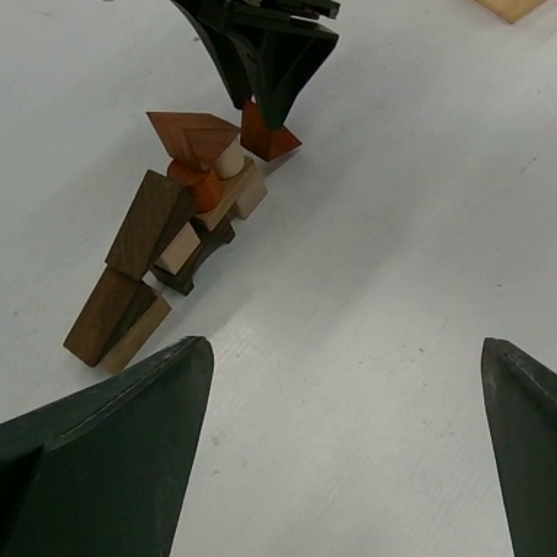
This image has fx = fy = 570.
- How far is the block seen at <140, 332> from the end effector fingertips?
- Approx. 27.3 centimeters.
